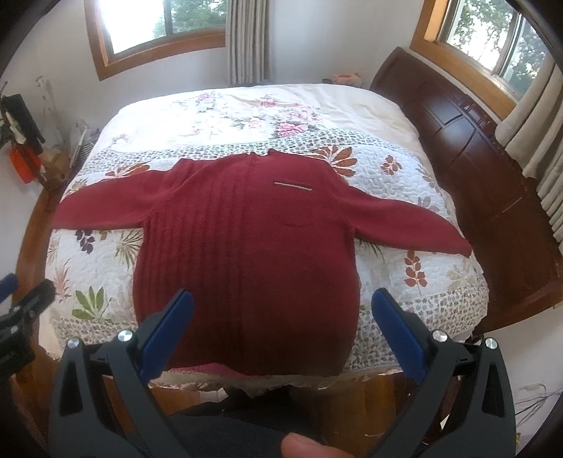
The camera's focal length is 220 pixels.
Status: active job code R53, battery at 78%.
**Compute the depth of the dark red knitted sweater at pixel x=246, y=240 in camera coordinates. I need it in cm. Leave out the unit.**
41.7

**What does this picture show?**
It shows a dark red long-sleeved top laid flat on a bed with patterned bedding, seen from above with black gripper parts in the foreground.

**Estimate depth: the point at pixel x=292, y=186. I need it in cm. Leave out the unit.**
49.3

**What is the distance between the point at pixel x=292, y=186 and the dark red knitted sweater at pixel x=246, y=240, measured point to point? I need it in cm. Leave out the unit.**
17.0

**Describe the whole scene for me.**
A dark red long-sleeved top is spread out on a bed with a pale floral cover, its sleeves stretched to either side. The bed has a dark wooden headboard on the right, and there are wood-framed windows at the top of the view. Black gripper parts reach in from the bottom and left edges.

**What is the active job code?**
R53

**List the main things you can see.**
Long-sleeved top, bed, floral bedding, wooden headboard, windows, curtains, black gripper parts

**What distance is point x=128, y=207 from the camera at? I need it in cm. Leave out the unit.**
44.2

